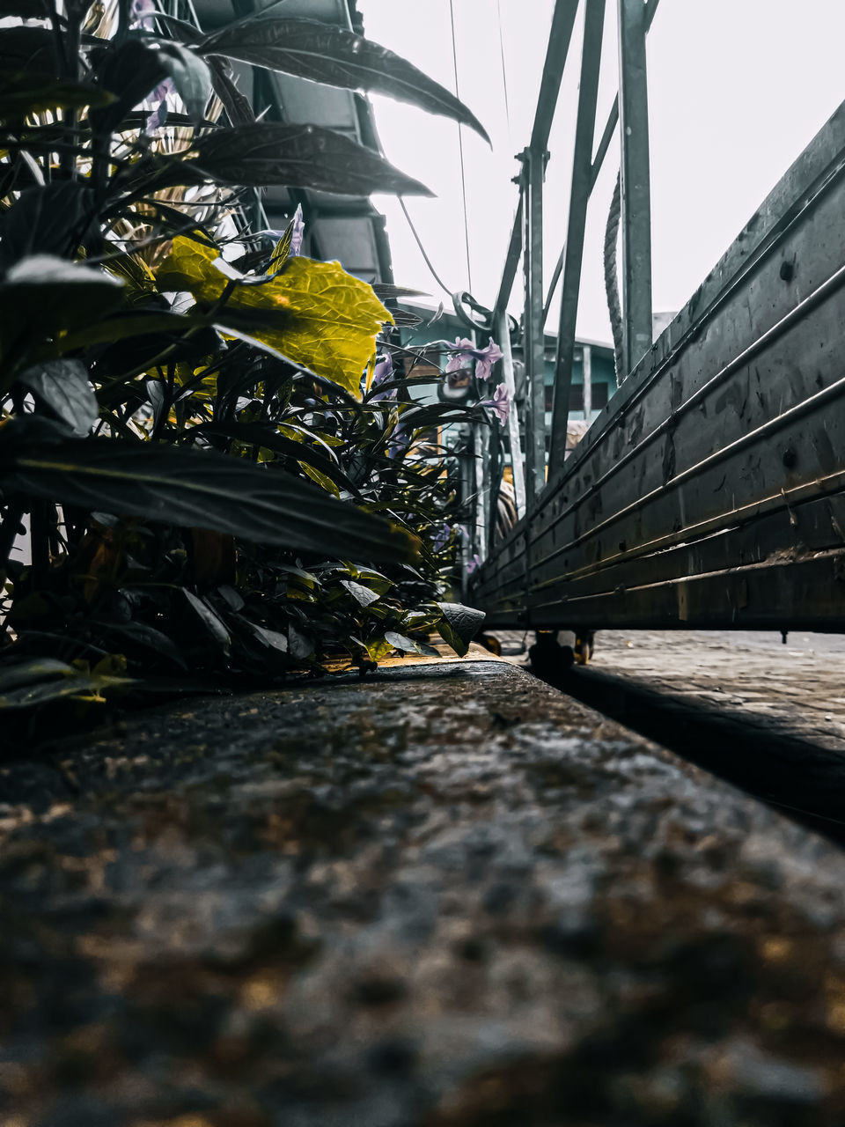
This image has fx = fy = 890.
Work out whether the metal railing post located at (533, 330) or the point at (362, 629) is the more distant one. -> the metal railing post located at (533, 330)
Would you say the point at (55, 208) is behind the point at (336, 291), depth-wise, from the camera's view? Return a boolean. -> false
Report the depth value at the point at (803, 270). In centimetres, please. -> ~107.8 centimetres
